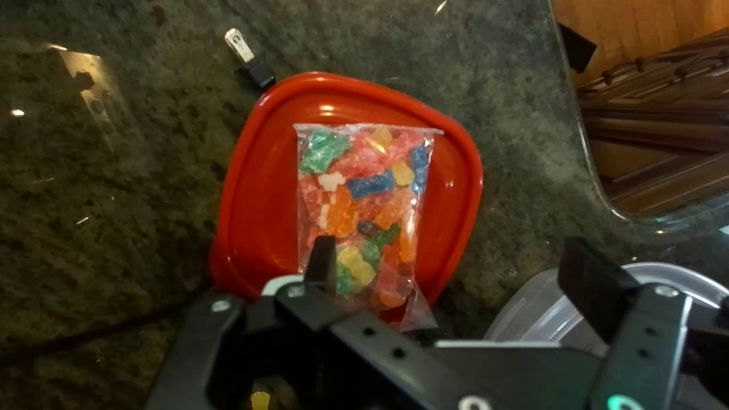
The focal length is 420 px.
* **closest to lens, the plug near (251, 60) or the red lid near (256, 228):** The plug.
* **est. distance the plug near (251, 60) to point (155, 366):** 224 mm.
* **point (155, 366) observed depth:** 298 mm.
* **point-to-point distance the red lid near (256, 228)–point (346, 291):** 70 mm.
